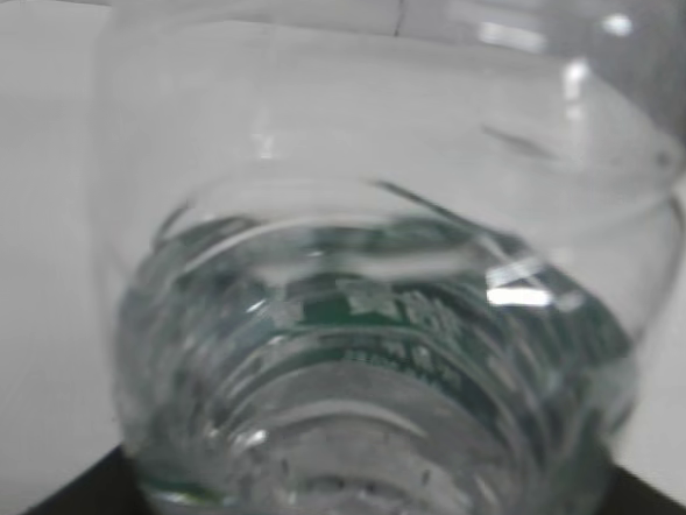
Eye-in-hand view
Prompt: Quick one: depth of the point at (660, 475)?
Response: 7.0 inches.

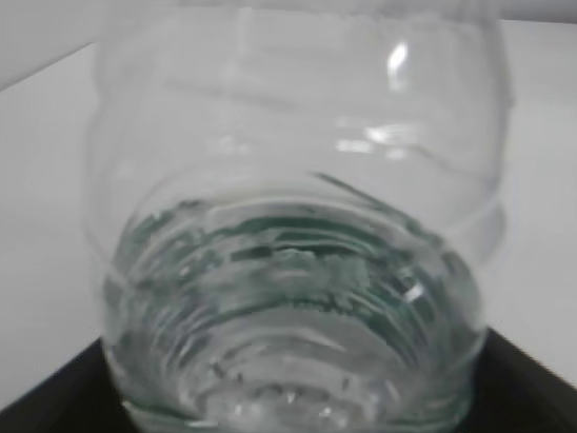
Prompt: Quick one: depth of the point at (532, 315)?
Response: 8.7 inches.

